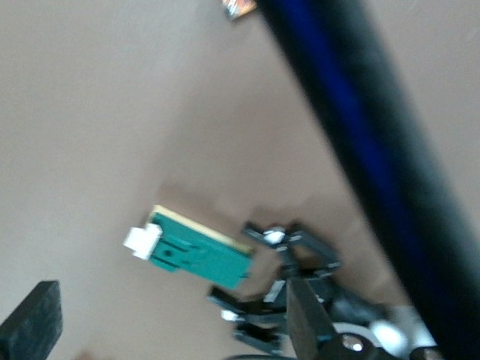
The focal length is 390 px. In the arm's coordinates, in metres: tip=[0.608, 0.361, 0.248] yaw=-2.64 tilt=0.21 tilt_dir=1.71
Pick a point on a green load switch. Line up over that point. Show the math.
Green load switch: pixel (175, 242)
Spot straight below the gripper: (204, 135)
Offset right in the image ≈ -0.028 m
Offset up in the image ≈ -0.102 m
Image right, in the arm's axes = (cos(yaw), sin(yaw)) = (cos(-2.64), sin(-2.64)) = (-0.877, -0.481)
Image up, in the arm's axes = (-sin(yaw), cos(yaw)) = (0.481, -0.877)
Move = offset right × image right + offset up × image up = -0.028 × (-0.877, -0.481) + (-0.102) × (0.481, -0.877) = (-0.025, 0.103) m
Goal = tip + move = (0.608, 0.361) + (-0.025, 0.103) = (0.583, 0.464) m
Length of the move = √((-0.025)² + 0.103²) = 0.106 m
Lined up to begin with (within 0.02 m)? 0.106 ≥ 0.02, so no
